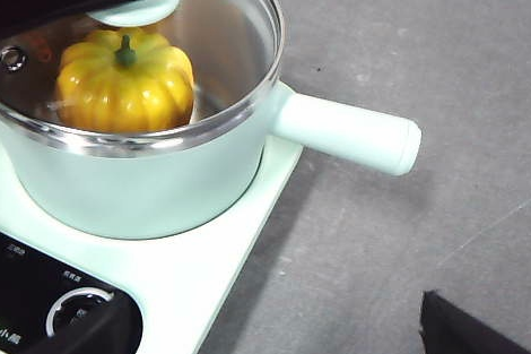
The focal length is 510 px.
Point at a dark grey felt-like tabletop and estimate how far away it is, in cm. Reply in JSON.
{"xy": [490, 88], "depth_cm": 48.5}
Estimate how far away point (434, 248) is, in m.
0.38
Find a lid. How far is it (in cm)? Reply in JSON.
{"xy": [226, 25], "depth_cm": 29.7}
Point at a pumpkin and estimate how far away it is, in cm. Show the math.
Pixel: (125, 88)
Opposite edges: (55, 86), (192, 74)
Size in pixels = √((192 − 55)² + (86 − 74)²) = 138 px
Real size ≈ 7.7 cm
Depth = focal length × real size ÷ size in pixels = 510 × 7.7 ÷ 138 = 28.5 cm
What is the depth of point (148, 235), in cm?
28.8
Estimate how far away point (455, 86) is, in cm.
48.1
